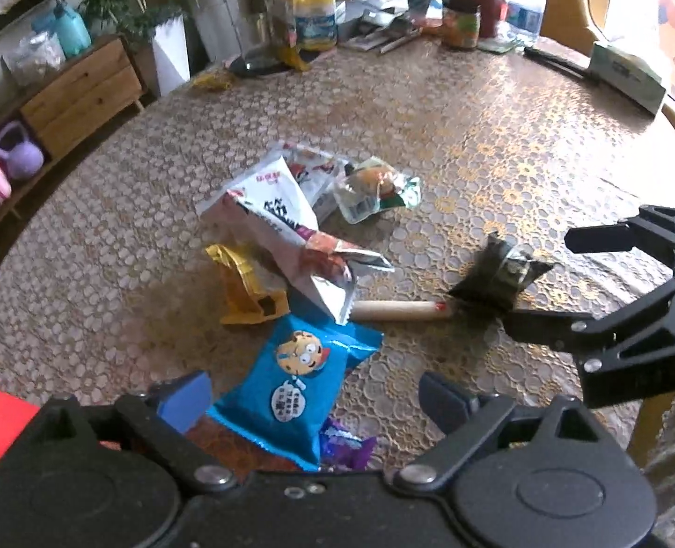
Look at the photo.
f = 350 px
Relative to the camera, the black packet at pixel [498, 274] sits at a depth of 8 inches.
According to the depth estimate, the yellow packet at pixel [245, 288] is 8 inches from the camera.
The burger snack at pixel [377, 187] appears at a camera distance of 10 inches.
